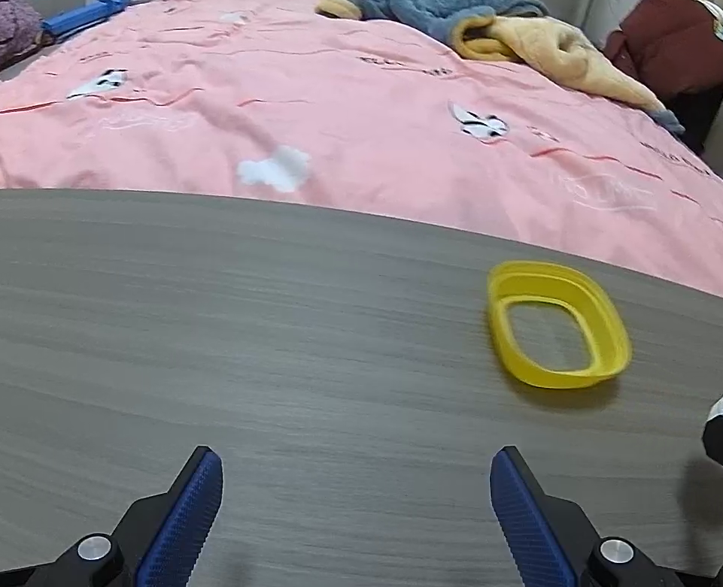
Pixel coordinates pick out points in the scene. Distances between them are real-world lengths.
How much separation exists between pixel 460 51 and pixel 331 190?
0.675 meters

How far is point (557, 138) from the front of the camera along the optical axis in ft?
1.736

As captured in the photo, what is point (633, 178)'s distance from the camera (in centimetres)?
47.4

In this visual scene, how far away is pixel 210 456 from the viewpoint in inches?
4.26

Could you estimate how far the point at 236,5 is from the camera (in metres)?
1.074

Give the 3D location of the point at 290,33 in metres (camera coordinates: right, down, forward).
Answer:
(-0.140, -0.532, 0.826)

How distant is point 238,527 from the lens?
0.139m

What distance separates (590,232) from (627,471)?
0.307 metres

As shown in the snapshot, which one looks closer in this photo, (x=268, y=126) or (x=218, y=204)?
(x=218, y=204)

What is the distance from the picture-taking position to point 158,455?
152 millimetres

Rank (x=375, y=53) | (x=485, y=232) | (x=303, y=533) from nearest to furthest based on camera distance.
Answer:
1. (x=303, y=533)
2. (x=485, y=232)
3. (x=375, y=53)

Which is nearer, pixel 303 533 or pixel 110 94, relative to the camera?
pixel 303 533

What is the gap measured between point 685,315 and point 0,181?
664mm

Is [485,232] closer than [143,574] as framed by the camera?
No

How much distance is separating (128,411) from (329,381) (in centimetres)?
8.4

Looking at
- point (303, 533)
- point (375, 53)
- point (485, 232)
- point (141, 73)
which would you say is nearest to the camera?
point (303, 533)

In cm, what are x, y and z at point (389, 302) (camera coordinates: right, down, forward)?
(1.3, 0.4, 22.0)

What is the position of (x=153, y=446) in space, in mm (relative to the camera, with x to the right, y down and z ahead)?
(-78, 56, 155)

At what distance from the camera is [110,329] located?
19.0 cm

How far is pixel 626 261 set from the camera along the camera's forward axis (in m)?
0.404

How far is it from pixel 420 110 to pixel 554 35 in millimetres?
565

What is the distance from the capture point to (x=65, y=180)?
1.339 ft

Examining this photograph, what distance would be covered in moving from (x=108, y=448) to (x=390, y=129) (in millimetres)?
433
